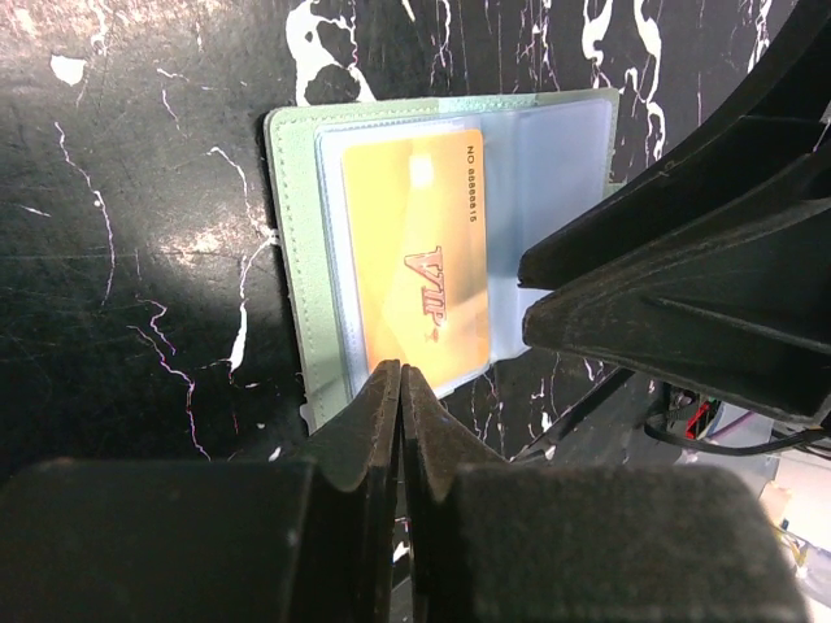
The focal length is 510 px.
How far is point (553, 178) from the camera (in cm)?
19.7
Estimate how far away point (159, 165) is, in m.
0.117
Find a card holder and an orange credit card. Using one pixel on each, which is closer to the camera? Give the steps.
Card holder: at (547, 143), depth: about 19.1 cm
Orange credit card: at (413, 188), depth: about 15.6 cm
Depths: 15.6 < 19.1
Closer to the camera: orange credit card
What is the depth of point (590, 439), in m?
0.311
